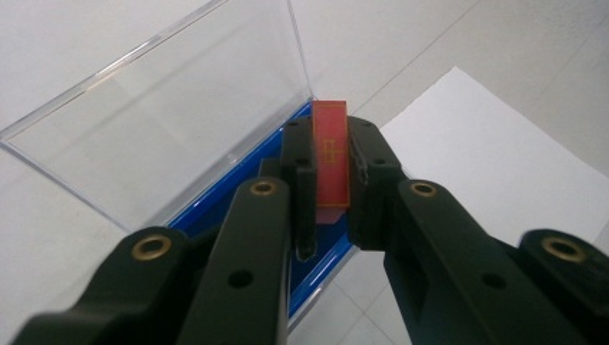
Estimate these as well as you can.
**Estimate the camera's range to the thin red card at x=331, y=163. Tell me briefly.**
Looks like 10.5 centimeters.

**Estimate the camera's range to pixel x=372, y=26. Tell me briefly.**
Looks like 26.1 centimeters.

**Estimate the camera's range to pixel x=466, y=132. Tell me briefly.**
Looks like 22.7 centimeters.

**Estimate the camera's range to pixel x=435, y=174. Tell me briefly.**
Looks like 21.2 centimeters.

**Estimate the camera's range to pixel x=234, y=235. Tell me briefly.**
Looks like 6.3 centimeters.

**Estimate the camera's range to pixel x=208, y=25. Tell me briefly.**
Looks like 22.6 centimeters.

